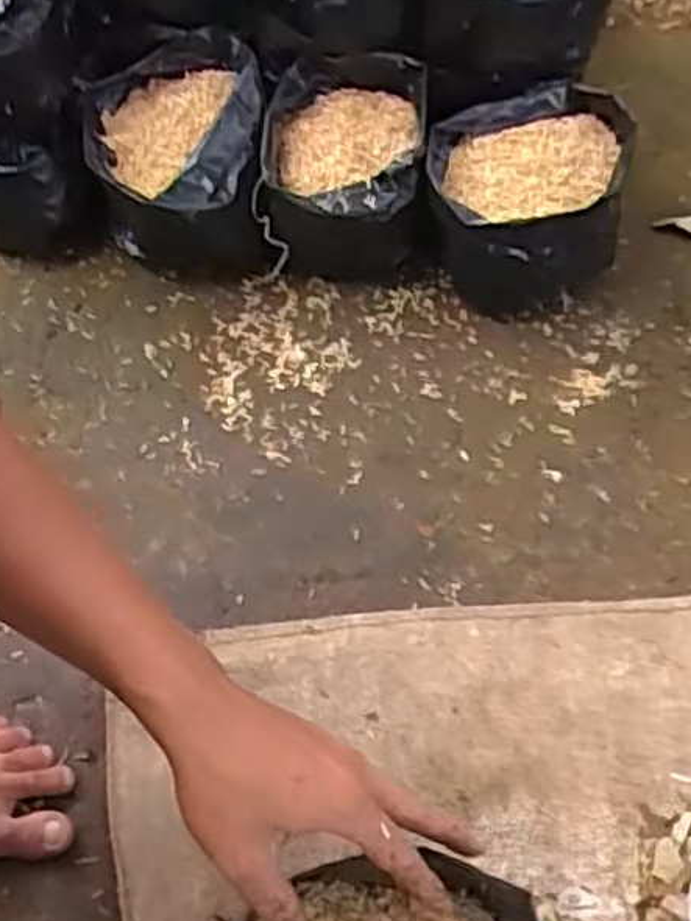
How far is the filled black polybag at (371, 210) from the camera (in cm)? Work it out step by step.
Endpoints: (340, 56), (340, 282)
Physical size ≈ 19.8 cm
Size in pixels = 282 - 56 = 226 px
Focal length ≈ 960 px
Distance = focal length · physical size / size in pixels = 960 · 19.8 / 226 = 84.1 cm
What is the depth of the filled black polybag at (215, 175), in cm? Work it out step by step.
Endpoints: (187, 31), (189, 280)
Physical size ≈ 21.7 cm
Size in pixels = √((189 - 187)² + (280 - 31)²) = 249 px
Distance = focal length · physical size / size in pixels = 960 · 21.7 / 249 = 83.7 cm
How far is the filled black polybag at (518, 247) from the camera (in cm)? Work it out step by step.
Endpoints: (530, 91), (530, 313)
Physical size ≈ 19.3 cm
Size in pixels = 313 - 91 = 222 px
Distance = focal length · physical size / size in pixels = 960 · 19.3 / 222 = 83.5 cm
